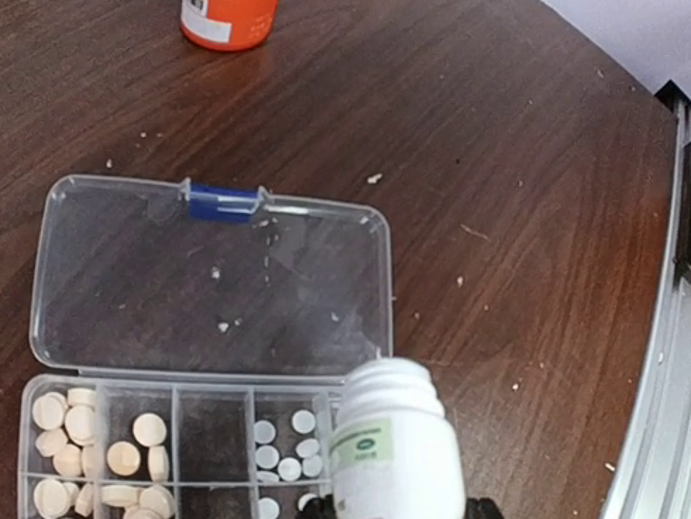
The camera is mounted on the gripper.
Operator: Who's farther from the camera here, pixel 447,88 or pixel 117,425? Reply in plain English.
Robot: Pixel 447,88 is the farther one.
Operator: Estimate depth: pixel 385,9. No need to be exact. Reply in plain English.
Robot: Looks like 12 in.
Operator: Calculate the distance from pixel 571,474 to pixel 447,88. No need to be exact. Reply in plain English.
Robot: About 9 in, straight-line.
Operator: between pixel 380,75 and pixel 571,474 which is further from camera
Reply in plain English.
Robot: That's pixel 380,75.
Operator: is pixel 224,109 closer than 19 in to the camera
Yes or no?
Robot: yes
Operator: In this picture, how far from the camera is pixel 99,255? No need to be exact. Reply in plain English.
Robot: About 7 in from the camera.
